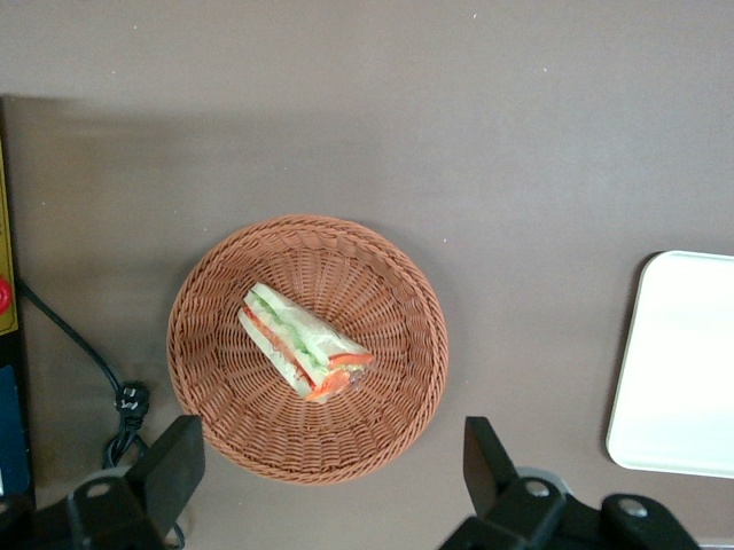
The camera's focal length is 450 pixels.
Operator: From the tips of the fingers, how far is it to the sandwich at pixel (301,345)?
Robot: That's about 25.7 cm.
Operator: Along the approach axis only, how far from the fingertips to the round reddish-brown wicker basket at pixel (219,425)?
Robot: 30.4 cm ahead.
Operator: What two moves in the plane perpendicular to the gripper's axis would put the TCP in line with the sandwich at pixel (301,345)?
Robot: The alignment correction needed for the sandwich at pixel (301,345) in the end effector's frame is 5.1 cm to the left and 4.9 cm down.
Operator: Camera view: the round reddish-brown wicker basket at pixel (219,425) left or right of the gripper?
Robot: From what I can see, left.
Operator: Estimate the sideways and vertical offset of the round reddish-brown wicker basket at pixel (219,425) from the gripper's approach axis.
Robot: You'd move 15.2 cm to the left and 16.0 cm down.
